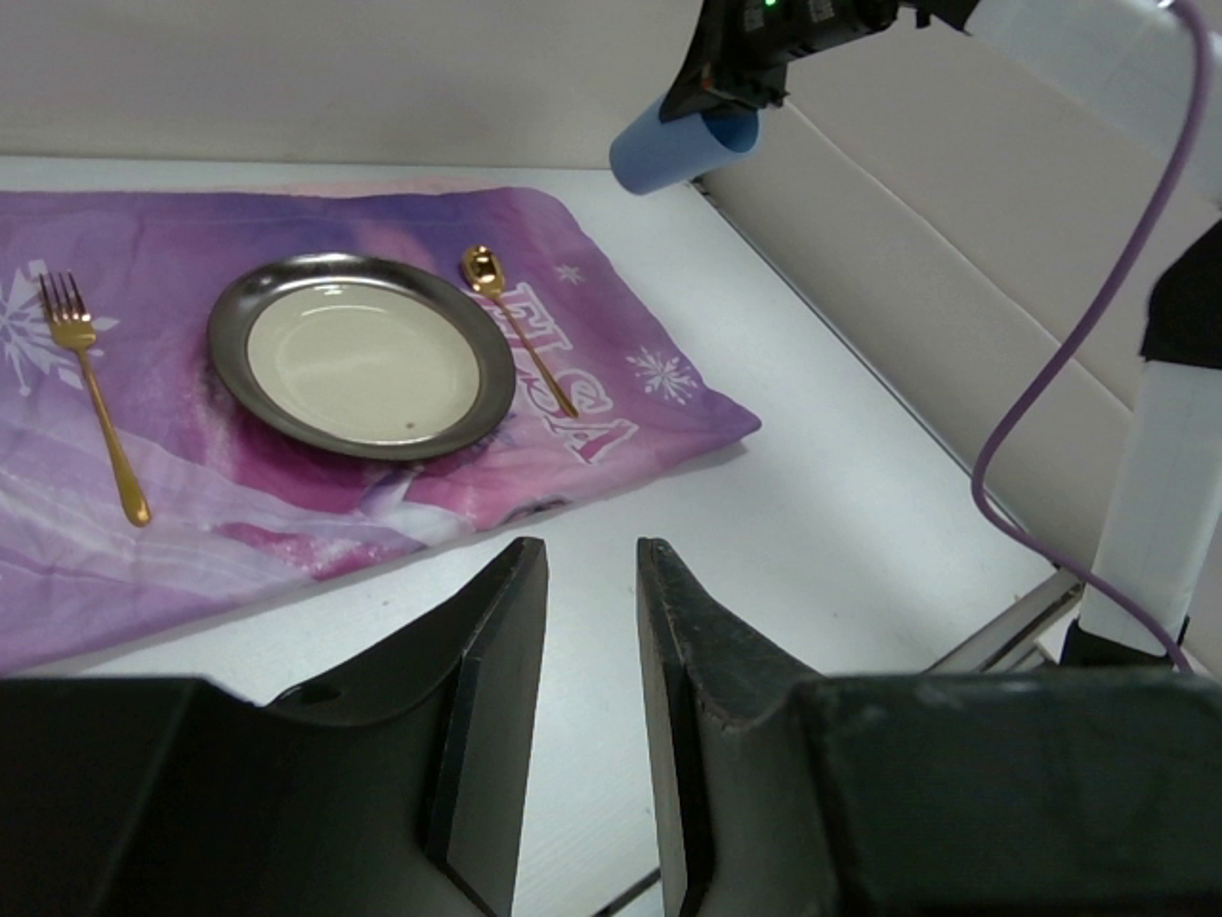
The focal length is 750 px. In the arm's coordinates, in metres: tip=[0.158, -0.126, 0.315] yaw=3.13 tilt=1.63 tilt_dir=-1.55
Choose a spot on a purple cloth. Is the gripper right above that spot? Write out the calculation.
Purple cloth: at (260, 514)
Going straight down, the gripper lands at: (380, 904)
Offset right in the image ≈ -0.117 m
Offset up in the image ≈ 0.202 m
Image right, in the arm's axes = (cos(yaw), sin(yaw)) = (cos(3.13), sin(3.13)) = (-1.000, 0.012)
Image up, in the arm's axes = (-sin(yaw), cos(yaw)) = (-0.012, -1.000)
Move = offset right × image right + offset up × image up = -0.117 × (-1.000, 0.012) + 0.202 × (-0.012, -1.000) = (0.115, -0.203) m
New position = tip + move = (0.158, -0.126) + (0.115, -0.203) = (0.273, -0.329) m
Distance to move = √(0.115² + (-0.203)²) = 0.233 m
Lined up (within 0.02 m)? 0.233 ≥ 0.02, so no
